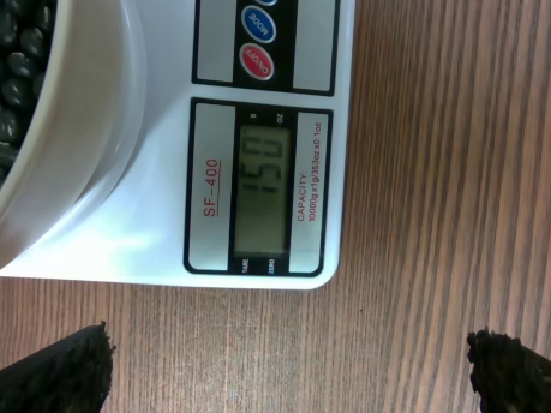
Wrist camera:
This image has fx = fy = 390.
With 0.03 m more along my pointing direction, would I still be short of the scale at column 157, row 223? Yes.
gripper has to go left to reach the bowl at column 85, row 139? Yes.
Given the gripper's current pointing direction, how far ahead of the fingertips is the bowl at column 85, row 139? 1.8 cm.
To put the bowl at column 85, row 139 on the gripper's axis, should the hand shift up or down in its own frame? Up.
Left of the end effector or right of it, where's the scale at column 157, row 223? Left.
